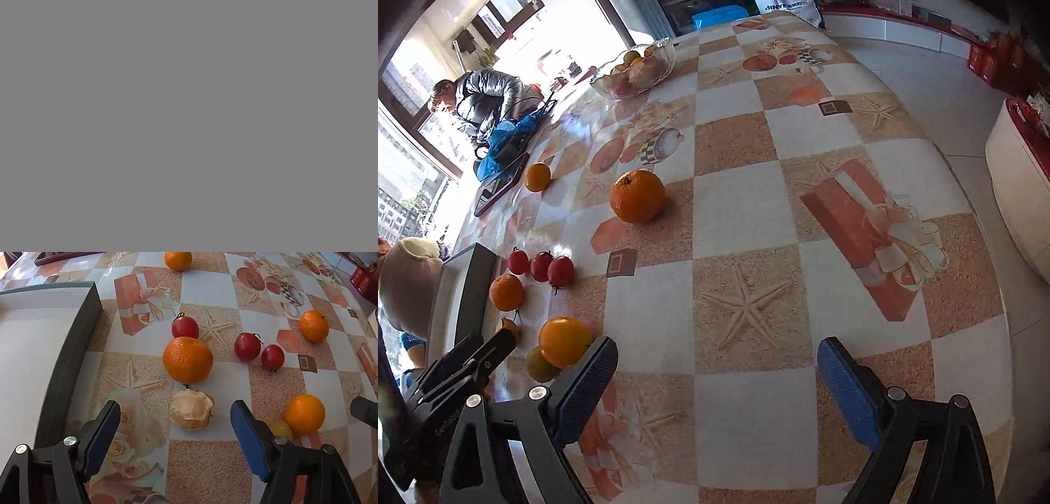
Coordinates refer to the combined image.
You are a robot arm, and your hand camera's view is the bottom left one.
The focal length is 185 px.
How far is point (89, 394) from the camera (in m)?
0.132
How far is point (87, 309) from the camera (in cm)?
14.4
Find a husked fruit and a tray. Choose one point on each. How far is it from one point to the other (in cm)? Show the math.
Husked fruit: pixel (192, 414), depth ≈ 10.8 cm
Tray: pixel (71, 342), depth ≈ 12.4 cm
Offset across the image ≈ 10.0 cm
Depth offset = 12.4 − 10.8 = 1.6 cm
Straight-line distance = √(offset across the image² + depth offset²) = √(10.0² + 1.6²) = 10.1 cm
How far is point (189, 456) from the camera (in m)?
0.114
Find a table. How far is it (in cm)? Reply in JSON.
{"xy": [210, 481], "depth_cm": 10.5}
